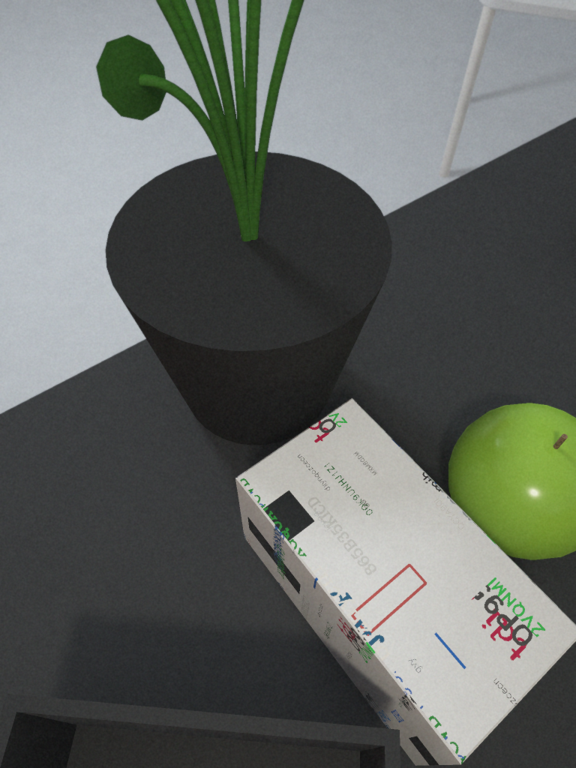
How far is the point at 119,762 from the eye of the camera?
0.839 ft

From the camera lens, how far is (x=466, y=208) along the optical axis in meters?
0.470

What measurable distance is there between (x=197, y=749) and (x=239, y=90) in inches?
11.13

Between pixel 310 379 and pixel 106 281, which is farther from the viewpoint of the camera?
pixel 106 281

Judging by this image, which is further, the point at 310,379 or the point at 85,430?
the point at 85,430

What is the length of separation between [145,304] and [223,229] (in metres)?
0.057

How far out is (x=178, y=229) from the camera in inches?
10.84

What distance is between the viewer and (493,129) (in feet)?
5.724

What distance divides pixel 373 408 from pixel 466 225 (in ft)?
0.631

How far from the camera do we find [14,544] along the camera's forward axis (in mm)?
312

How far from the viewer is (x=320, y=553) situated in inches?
9.12

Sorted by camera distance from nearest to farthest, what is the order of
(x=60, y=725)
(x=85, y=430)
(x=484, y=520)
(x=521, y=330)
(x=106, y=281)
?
(x=60, y=725) → (x=484, y=520) → (x=85, y=430) → (x=521, y=330) → (x=106, y=281)

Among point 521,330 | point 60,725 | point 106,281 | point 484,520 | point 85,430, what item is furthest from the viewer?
point 106,281

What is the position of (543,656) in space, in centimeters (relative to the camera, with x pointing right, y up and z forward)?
(9.4, -10.0, 21.1)

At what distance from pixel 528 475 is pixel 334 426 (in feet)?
0.299

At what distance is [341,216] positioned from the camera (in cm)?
28.2

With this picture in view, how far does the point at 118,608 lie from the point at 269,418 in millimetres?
124

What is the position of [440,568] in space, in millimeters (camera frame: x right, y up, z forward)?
(61, -73, 229)

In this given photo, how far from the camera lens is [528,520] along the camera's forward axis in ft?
0.863

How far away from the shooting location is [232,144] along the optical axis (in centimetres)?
22.7

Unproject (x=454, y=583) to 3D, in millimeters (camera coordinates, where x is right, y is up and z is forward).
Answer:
(65, -78, 226)

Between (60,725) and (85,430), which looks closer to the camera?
(60,725)

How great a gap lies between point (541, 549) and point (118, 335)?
3.766 feet
